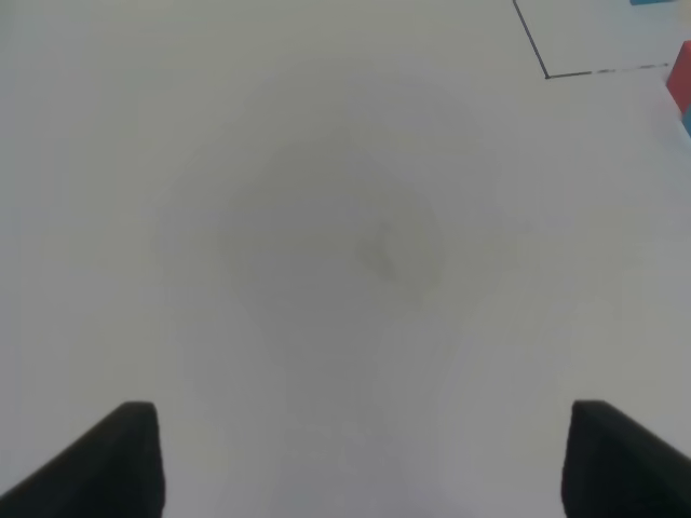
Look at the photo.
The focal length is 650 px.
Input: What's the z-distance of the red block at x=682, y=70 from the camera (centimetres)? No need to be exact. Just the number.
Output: 49
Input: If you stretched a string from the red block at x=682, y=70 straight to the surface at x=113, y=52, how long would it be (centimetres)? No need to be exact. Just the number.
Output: 45
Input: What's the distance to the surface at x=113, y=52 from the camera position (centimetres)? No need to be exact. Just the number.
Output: 55
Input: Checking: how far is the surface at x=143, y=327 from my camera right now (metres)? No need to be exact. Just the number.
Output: 0.40
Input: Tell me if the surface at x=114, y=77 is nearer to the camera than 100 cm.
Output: yes
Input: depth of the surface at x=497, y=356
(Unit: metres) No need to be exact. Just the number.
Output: 0.38
